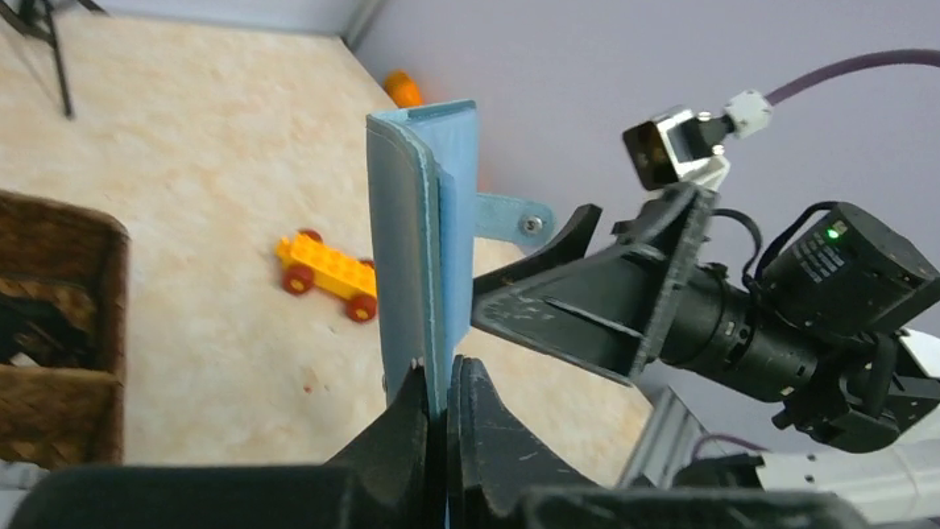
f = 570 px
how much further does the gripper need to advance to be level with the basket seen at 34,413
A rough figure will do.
About 6cm
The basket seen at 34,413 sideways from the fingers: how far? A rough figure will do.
22cm to the left
